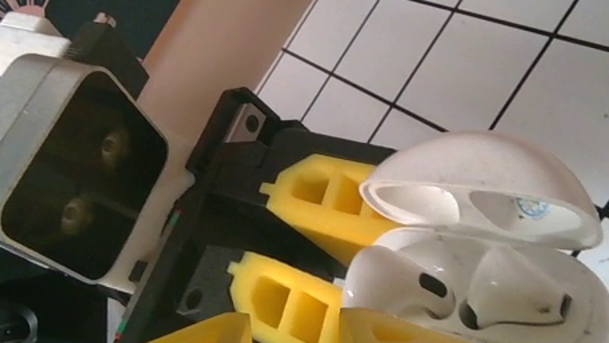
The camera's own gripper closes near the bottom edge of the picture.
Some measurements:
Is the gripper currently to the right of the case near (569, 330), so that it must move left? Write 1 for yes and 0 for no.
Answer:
0
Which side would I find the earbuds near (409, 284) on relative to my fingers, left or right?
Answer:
Right
